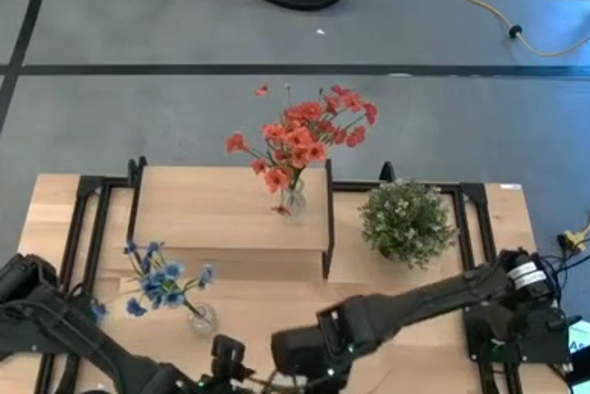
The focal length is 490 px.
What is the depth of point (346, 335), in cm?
67.6
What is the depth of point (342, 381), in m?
0.781
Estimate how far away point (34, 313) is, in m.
0.618
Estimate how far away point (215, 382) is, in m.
0.759
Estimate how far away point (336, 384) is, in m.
0.778
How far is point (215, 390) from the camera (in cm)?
74.5
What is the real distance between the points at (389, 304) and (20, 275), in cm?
51.1
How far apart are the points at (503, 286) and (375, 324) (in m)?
0.174
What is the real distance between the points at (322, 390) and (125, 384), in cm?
31.3
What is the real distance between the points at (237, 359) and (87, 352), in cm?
22.5
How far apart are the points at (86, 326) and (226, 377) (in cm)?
24.8
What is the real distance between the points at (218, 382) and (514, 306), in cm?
44.7
